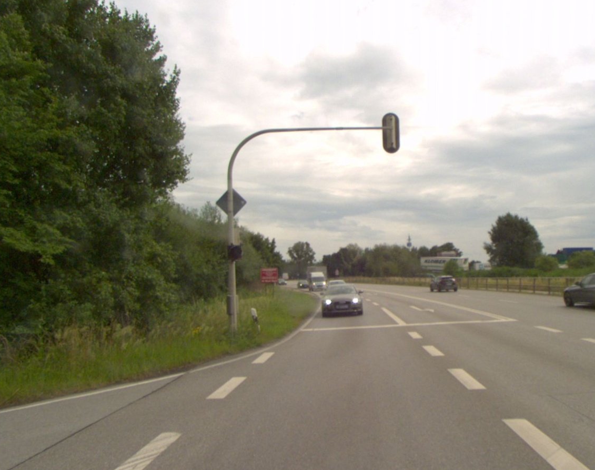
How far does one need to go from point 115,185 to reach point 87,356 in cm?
805

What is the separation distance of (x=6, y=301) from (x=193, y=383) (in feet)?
17.4

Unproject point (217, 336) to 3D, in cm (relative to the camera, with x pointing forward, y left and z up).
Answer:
(1230, 195, -263)

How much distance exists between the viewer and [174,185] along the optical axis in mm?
15809

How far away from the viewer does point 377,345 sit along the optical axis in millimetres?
11617

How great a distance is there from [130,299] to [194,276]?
14.0 m

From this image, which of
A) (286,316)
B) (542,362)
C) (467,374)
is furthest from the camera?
(286,316)

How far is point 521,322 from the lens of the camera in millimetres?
14857

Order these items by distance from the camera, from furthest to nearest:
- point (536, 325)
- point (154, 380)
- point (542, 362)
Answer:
point (536, 325) > point (154, 380) > point (542, 362)

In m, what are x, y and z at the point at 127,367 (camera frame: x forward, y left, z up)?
(8.96, 3.04, -2.46)

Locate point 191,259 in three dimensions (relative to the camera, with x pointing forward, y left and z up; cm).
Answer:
(2691, 557, -145)

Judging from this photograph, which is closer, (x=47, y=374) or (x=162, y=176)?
(x=47, y=374)

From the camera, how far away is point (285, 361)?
1023 centimetres

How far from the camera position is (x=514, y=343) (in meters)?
10.6

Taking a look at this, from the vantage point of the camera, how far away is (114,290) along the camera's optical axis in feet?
45.3

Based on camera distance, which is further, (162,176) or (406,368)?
(162,176)

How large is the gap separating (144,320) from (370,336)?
22.7ft

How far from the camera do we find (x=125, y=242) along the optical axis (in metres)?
12.4

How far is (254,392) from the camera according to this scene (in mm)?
7486

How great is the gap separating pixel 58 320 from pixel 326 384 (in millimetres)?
6659

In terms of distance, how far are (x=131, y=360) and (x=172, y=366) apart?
30.3 inches

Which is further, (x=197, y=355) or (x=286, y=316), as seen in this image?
(x=286, y=316)

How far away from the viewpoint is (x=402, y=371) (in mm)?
8264
